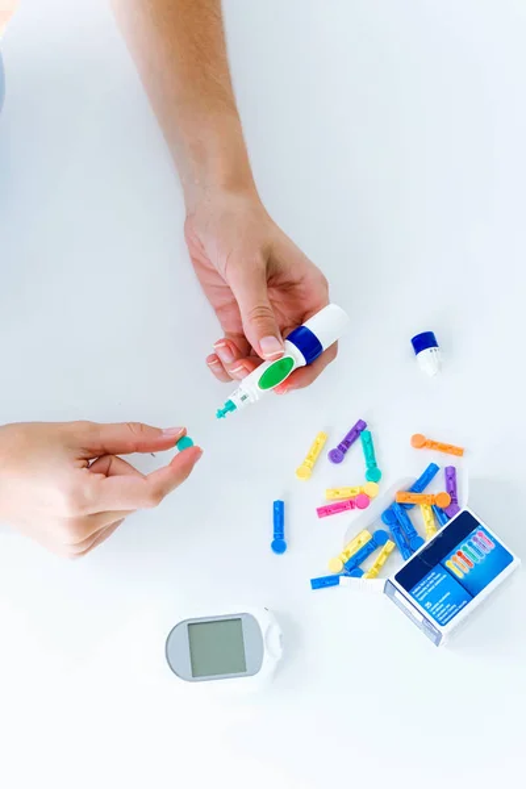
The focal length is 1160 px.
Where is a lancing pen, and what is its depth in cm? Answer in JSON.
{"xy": [291, 357], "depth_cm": 79.4}
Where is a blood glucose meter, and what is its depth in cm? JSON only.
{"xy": [225, 647], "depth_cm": 81.9}
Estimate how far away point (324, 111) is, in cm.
97.1
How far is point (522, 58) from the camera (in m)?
0.985
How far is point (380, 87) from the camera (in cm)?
97.8
